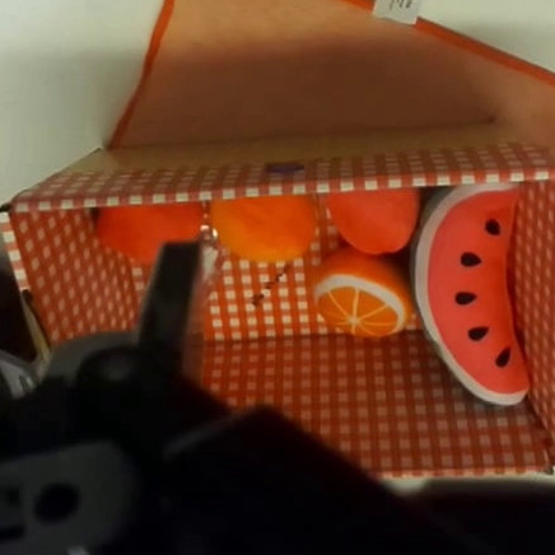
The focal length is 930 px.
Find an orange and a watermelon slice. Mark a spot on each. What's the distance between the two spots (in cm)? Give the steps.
Orange: pixel (362, 288), depth ≈ 50.3 cm
Watermelon slice: pixel (463, 241), depth ≈ 46.8 cm
Offset in the image plane ≈ 5.5 cm
Depth offset = 50.3 - 46.8 = 3.5 cm
Straight-line distance = sqrt(offset in the image plane^2 + depth offset^2) = sqrt(5.5^2 + 3.5^2) = 6.5 cm
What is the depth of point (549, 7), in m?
0.48
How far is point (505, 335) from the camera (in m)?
0.48
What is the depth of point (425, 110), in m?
0.51
